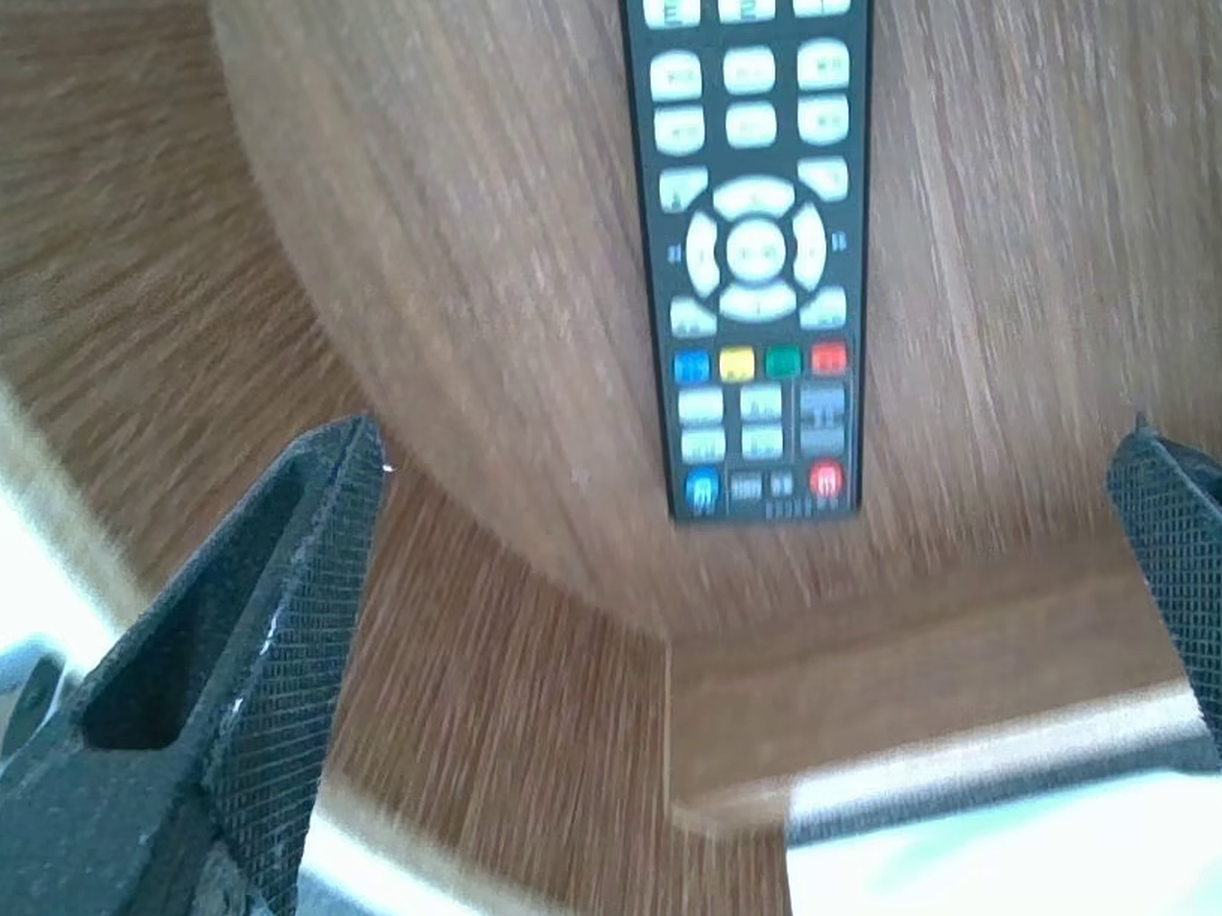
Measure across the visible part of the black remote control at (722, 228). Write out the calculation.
Physical size ~ 4.8 cm
Edges: (643, 228), (865, 228)
Size in the image = 865 - 643 = 222 px
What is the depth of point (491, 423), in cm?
24.3
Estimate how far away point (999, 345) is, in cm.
23.2
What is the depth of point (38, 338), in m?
0.147
